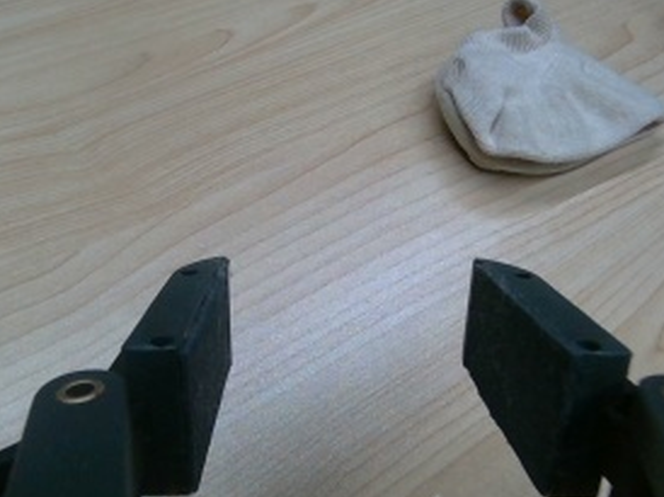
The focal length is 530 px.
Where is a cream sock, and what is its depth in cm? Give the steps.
Pixel: (541, 107)
Opposite edges: (460, 47), (595, 154)
Apparent size = sqrt((595 - 460)**2 + (154 - 47)**2) = 172 px
Physical size ~ 6.6 cm
Distance from the camera = focal length * physical size / apparent size = 530 * 6.6 / 172 = 20.3 cm
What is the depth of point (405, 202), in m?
0.195
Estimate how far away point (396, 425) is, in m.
0.147
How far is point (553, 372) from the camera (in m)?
0.074
